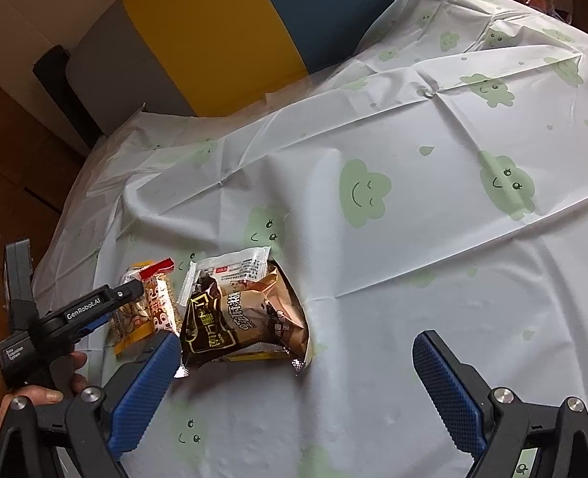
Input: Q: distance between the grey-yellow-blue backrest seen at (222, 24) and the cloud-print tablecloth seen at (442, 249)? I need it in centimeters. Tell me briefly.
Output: About 81.0cm, straight-line.
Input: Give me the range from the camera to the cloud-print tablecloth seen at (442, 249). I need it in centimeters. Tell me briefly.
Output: Roughly 18.9cm.
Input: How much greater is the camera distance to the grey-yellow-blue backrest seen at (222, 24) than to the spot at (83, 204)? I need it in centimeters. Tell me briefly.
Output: Estimated 10.5cm.
